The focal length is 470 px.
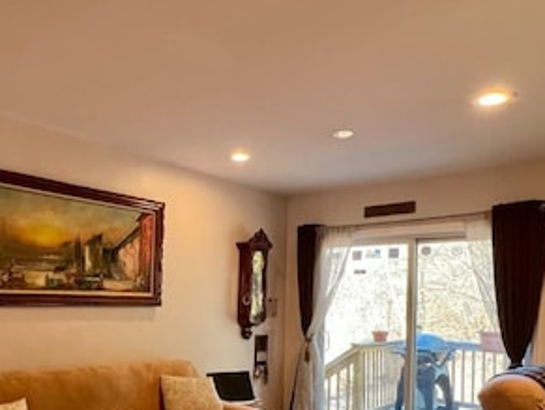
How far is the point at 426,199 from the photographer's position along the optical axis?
4.39 meters

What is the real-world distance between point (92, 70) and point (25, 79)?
0.39m

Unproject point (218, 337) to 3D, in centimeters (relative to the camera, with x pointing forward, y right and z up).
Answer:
(411, -51, -122)

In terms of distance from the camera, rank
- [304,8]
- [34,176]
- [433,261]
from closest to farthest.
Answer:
[304,8] → [34,176] → [433,261]

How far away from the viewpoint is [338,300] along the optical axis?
15.9 feet

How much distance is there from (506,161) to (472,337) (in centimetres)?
141

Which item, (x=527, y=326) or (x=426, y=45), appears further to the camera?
(x=527, y=326)

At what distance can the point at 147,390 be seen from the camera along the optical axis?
3.09 meters

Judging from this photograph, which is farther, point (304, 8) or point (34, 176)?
point (34, 176)

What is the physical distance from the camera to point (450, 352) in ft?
13.9

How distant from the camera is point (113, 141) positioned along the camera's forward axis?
3.28 m

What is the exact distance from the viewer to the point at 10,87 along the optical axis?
241cm

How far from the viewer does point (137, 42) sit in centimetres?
205

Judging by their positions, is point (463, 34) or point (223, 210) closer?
point (463, 34)

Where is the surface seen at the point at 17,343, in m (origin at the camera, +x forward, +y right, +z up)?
(2.66, -1.62, -0.87)

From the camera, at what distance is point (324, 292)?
15.5 ft

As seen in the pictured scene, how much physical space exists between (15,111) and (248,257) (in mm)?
2366

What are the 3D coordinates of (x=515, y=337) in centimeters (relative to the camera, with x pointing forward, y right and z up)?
(373, 174, -103)

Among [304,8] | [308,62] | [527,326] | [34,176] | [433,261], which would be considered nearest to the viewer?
[304,8]

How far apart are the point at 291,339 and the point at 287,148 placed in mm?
2256

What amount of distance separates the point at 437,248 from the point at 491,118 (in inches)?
61.6

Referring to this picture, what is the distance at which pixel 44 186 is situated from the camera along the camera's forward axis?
2902 millimetres

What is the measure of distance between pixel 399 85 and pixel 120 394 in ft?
8.06
